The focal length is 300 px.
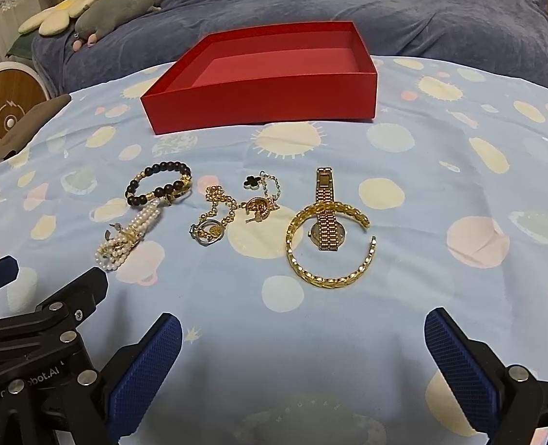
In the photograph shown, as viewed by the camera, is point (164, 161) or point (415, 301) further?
point (164, 161)

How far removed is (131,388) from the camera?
0.226ft

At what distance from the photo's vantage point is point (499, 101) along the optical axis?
0.288 m

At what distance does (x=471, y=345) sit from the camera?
73 millimetres

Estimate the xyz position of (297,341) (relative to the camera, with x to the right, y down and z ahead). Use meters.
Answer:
(0.011, 0.063, 0.149)

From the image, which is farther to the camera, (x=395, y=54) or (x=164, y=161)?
(x=395, y=54)

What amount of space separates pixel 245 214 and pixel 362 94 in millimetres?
148

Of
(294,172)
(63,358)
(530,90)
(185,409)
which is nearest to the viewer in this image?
(63,358)

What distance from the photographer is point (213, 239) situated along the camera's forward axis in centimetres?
20.1

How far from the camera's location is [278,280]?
0.574 feet

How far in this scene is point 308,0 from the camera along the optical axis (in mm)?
732

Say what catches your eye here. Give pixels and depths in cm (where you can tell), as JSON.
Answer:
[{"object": "pearl strand", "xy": [130, 239]}, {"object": "dark bead bracelet", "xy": [159, 189]}, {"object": "empty red box", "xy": [265, 87], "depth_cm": 25.0}, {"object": "gold open bangle", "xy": [329, 250]}, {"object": "gold watch", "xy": [327, 214], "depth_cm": 19.9}]

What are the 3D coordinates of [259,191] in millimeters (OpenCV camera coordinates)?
(-11, -24, 227)

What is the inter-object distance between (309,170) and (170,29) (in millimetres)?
905

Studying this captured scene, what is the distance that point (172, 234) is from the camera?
0.209 m

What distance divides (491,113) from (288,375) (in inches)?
13.82

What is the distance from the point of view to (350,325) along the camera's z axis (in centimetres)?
15.1

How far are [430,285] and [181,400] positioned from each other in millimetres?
156
